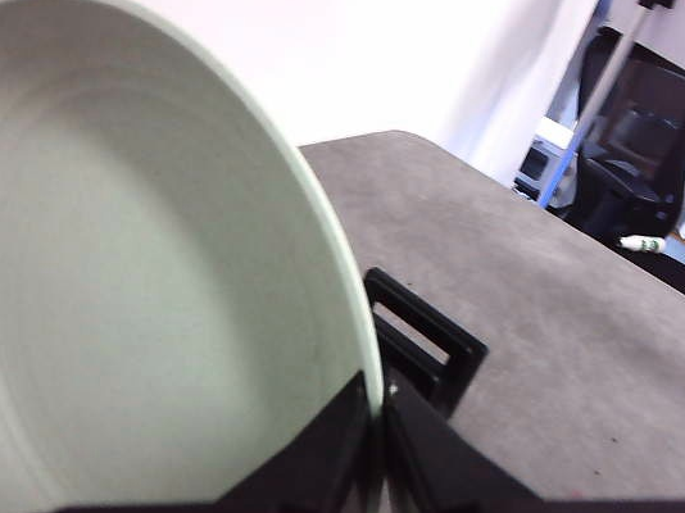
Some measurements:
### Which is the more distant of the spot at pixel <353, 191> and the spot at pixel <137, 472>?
The spot at pixel <353, 191>.

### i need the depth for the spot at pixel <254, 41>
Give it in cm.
Around 70 cm.

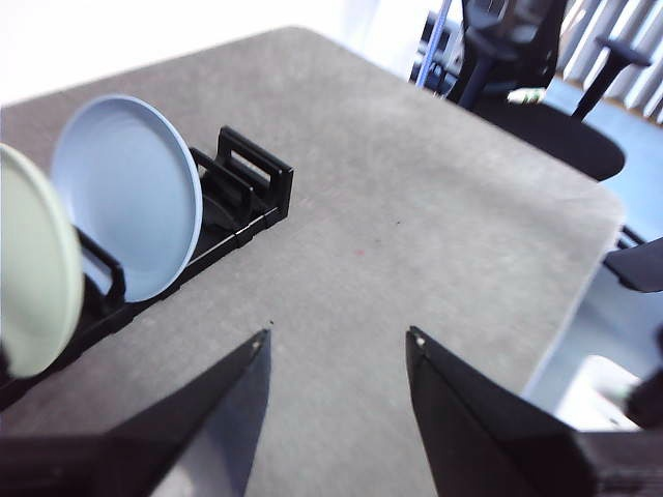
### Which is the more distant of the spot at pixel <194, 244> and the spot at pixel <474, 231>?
The spot at pixel <474, 231>.

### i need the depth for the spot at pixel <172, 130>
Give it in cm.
Around 43 cm.

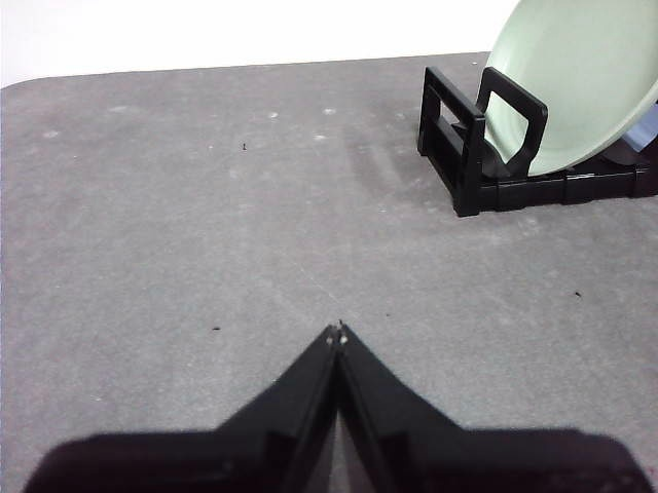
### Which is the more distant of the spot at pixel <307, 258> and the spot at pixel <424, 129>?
The spot at pixel <424, 129>.

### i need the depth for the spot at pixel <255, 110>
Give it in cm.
Around 54 cm.

